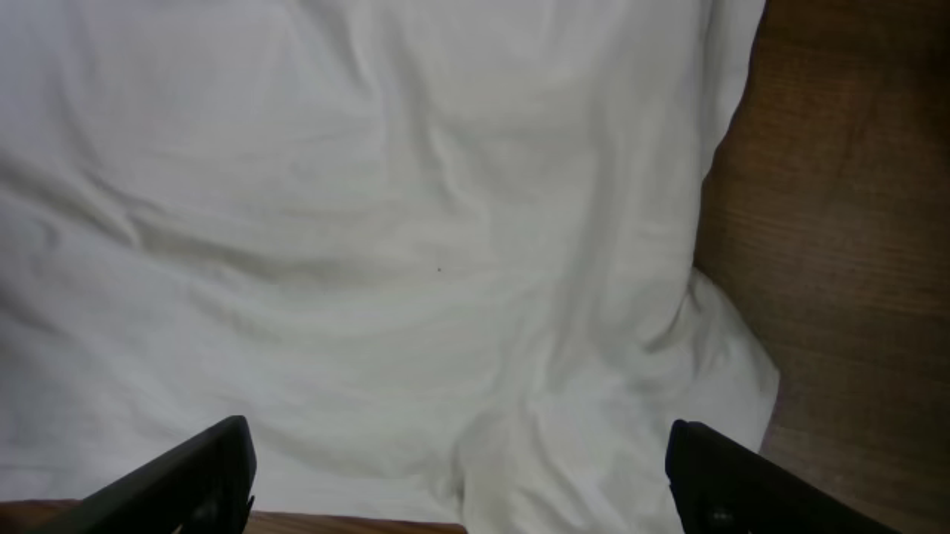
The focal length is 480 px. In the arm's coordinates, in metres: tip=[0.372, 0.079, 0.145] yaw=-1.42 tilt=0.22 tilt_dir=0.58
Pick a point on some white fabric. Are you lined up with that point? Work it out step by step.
White fabric: pixel (351, 195)
Going straight down, the gripper lands at: (500, 264)
Gap right in the picture ≈ -0.077 m
Gap up in the picture ≈ 0.034 m
Picture right, in the arm's axes = (cos(yaw), sin(yaw)) = (cos(-1.42), sin(-1.42)) = (0.150, -0.989)
Picture up, in the arm's axes = (-sin(yaw), cos(yaw)) = (0.989, 0.150)
Move = gap right · picture right + gap up · picture up = -0.077 · (0.150, -0.989) + 0.034 · (0.989, 0.150) = (0.022, 0.081) m
Target = tip + move = (0.372, 0.079) + (0.022, 0.081) = (0.394, 0.160) m
Distance to move = √(0.022² + 0.081²) = 0.084 m
Lined up (within 0.02 m)? 0.084 ≥ 0.02, so no
